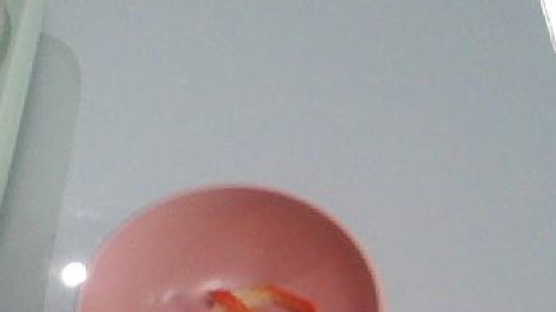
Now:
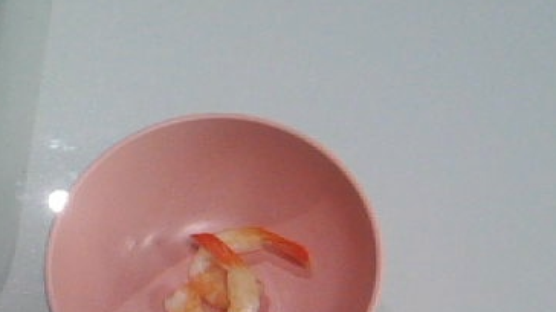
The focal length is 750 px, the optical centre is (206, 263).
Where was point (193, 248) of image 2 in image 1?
[209, 304]
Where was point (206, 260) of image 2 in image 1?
out of view
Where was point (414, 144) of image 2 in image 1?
[412, 212]
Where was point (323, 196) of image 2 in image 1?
[327, 255]
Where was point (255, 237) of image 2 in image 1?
[266, 294]
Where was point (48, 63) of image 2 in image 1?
[76, 142]
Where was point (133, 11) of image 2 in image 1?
[154, 96]
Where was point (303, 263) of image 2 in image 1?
out of view
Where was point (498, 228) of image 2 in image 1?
[492, 288]
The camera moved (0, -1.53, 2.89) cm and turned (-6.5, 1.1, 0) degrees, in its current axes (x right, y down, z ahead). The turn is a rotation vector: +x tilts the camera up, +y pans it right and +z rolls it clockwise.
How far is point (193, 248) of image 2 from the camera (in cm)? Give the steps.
Match in image 1: (209, 304)
Lens distortion: small
Corrected for the turn = (209, 304) rotated by (6.5, -1.1, 0) degrees = (195, 219)
Parallax in y = 219 − 248 = -29 px
Pixels from centre = 219 − 263 = -44 px
Depth = (focal length × move down − pixels from centre × move ahead) ÷ parallax = (750 × (-1.53) − (-44) × 2.89) ÷ (-29) = (-1147.5 − (-127.16)) ÷ (-29) = -1020.34 ÷ (-29) = 35.2 cm
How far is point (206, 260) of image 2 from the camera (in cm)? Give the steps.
Match in image 1: out of view, so can't triangulate
Depth ≈ 34.4 cm
